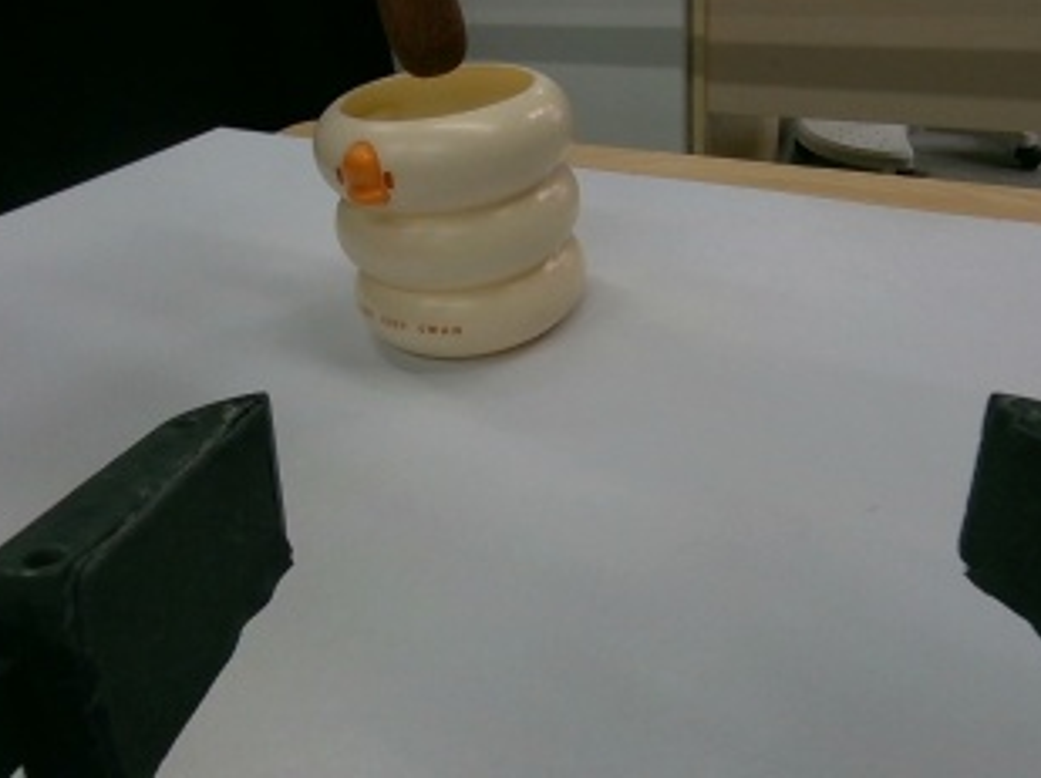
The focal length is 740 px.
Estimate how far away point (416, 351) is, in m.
0.305
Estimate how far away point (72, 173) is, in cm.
95.9
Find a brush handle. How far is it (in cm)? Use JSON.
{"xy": [419, 8], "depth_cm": 25.2}
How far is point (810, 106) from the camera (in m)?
1.401
